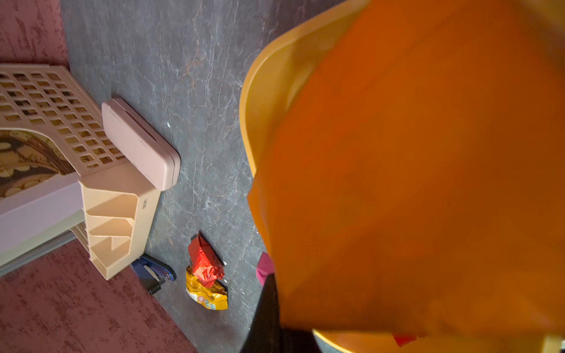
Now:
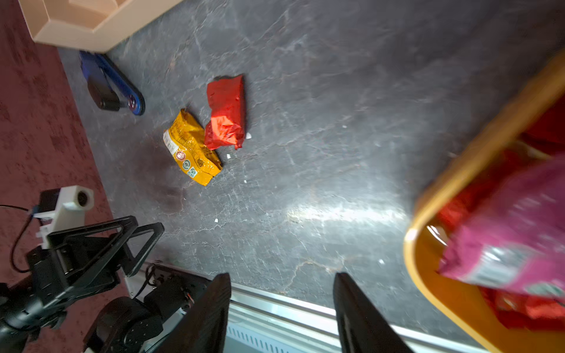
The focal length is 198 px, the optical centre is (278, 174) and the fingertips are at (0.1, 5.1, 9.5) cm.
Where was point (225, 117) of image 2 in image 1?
[201, 266]
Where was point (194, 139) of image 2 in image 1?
[200, 284]
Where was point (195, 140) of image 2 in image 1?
[201, 285]
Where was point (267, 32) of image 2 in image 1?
[193, 204]
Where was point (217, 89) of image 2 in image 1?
[191, 249]
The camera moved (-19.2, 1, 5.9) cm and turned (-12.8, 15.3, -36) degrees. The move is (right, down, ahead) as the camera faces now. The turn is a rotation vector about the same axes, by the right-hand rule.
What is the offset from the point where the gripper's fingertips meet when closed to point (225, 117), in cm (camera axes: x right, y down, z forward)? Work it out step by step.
Match in image 1: (201, 266)
Lens distortion: small
Without the rotation = (201, 266) rotated by (12.8, -15.3, 36) degrees = (107, 144)
Disparity in x = 107 - 225 = -118 px
Pixels from centre = 107 - 278 = -171 px
Depth = (focal length × move right - pixels from centre × move ahead) / disparity = (198 × (-19.2) - (-171) × 5.9) / (-118) = (-3801.6 - (-1008.9)) / (-118) = -2792.7 / (-118) = 23.7 cm
Right of the camera ≈ -6.3 cm
Down from the camera ≈ -6.2 cm
Offset = (right, down, depth) - fingertips = (-6.3, -6.2, 23.7) - (0.1, 5.1, 9.5) = (-6.4, -11.3, 14.2) cm
Between the fingers? no
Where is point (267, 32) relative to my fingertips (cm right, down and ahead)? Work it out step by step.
Match in image 1: (193, 204)
Lens distortion: small
Without the rotation = (193, 204) rotated by (12.8, -15.3, 36) degrees = (134, 78)
Disparity in x = 134 - 267 = -133 px
Pixels from centre = 134 - 278 = -144 px
Depth = (focal length × move right - pixels from centre × move ahead) / disparity = (198 × (-19.2) - (-144) × 5.9) / (-133) = (-3801.6 - (-849.6)) / (-133) = -2952 / (-133) = 22.2 cm
Right of the camera ≈ -1.3 cm
Down from the camera ≈ -14.8 cm
Offset = (right, down, depth) - fingertips = (-1.3, -14.8, 22.2) - (0.1, 5.1, 9.5) = (-1.4, -19.9, 12.7) cm
Between the fingers? no
